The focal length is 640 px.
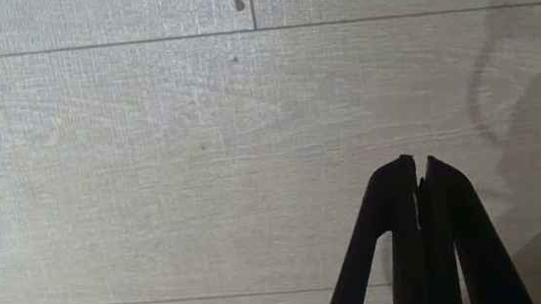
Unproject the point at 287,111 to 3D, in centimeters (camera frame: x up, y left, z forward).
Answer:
(2.7, -1.4, 44.4)

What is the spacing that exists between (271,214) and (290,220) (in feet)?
0.047

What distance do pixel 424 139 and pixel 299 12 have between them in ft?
0.389

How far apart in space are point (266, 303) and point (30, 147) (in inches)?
8.05

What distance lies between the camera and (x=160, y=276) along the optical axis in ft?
1.643

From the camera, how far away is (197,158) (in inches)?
18.30

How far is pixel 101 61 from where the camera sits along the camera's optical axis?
0.453 m

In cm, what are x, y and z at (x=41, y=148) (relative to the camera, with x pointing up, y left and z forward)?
(0.2, 15.8, 48.0)

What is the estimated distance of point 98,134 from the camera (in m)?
0.470

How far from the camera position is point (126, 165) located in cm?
47.5

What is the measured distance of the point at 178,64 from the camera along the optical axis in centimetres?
44.5

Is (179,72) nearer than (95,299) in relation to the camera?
Yes

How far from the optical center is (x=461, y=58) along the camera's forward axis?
0.414 metres

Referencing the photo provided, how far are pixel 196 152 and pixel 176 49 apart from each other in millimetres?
71

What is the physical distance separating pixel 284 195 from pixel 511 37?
18.9 centimetres

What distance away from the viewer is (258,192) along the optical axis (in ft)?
1.529

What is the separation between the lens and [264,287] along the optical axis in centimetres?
49.1

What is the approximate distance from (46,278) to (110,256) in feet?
0.187

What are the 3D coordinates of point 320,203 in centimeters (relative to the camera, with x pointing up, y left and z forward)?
(-3.7, -3.8, 46.1)

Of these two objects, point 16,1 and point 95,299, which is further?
point 95,299
